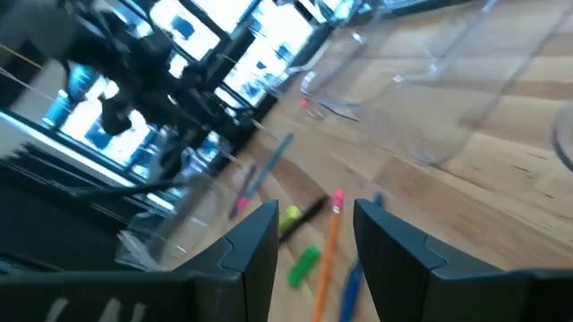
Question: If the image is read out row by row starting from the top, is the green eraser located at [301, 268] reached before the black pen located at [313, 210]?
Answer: No.

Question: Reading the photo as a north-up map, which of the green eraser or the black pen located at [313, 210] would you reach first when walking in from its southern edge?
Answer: The green eraser.

